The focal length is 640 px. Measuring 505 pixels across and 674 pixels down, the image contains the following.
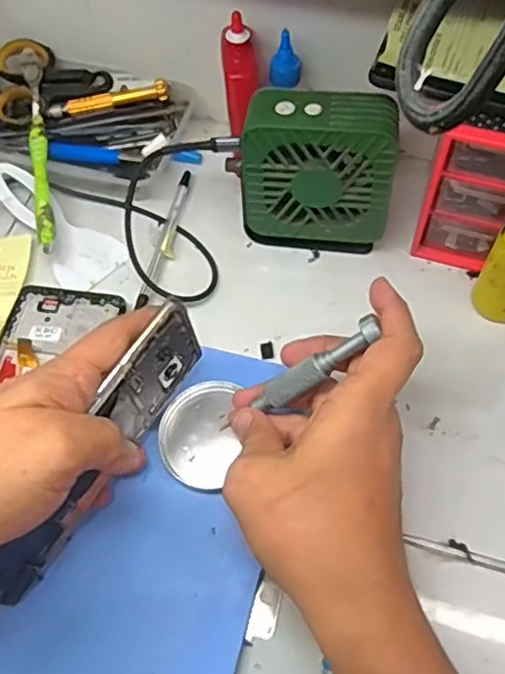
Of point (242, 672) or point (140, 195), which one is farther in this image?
point (140, 195)

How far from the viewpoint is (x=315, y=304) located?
45.0cm

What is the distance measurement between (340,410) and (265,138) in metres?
0.183

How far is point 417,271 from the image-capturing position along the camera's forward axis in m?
0.454

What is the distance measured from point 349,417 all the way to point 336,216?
0.618ft

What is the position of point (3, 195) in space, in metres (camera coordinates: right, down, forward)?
(-0.185, -0.105, 0.471)

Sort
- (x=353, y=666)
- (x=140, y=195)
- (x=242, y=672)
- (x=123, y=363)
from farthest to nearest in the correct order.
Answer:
(x=140, y=195) → (x=242, y=672) → (x=123, y=363) → (x=353, y=666)

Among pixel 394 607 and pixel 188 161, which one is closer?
pixel 394 607

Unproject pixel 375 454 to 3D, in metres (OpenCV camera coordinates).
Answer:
(0.054, 0.052, 0.284)

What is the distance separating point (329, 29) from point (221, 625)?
38.3cm

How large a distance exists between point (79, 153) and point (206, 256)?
0.137 meters

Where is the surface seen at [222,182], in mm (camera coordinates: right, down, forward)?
(-24, -122, 500)

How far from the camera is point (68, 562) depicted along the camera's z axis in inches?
14.09

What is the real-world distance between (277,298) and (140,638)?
22.7 centimetres

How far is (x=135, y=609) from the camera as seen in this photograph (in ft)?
1.134

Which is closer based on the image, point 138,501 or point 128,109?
point 138,501

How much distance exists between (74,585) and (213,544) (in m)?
0.077

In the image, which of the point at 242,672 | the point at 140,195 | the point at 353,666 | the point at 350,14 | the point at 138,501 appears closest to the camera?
the point at 353,666

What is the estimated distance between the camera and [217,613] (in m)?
0.343

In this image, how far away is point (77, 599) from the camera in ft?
1.145

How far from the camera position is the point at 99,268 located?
0.459 m

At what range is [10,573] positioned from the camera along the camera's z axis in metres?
0.309

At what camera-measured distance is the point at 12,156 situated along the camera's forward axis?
49.9 cm
